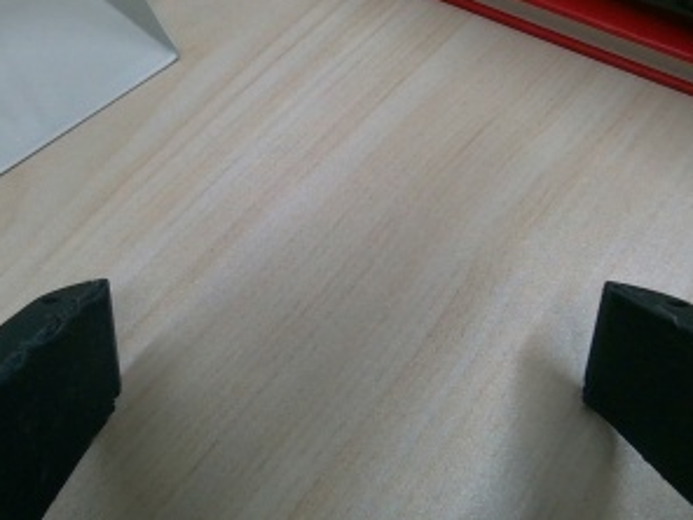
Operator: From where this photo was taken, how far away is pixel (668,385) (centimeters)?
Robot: 7.5 centimetres
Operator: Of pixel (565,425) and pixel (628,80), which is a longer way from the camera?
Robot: Pixel (628,80)
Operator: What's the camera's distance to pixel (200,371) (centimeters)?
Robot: 9.7 centimetres
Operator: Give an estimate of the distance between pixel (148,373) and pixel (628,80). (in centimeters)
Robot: 14.2 centimetres
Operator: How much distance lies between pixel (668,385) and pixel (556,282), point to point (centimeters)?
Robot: 3.9 centimetres
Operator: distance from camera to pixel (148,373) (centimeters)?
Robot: 9.6 centimetres
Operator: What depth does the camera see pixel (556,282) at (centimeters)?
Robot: 11.2 centimetres
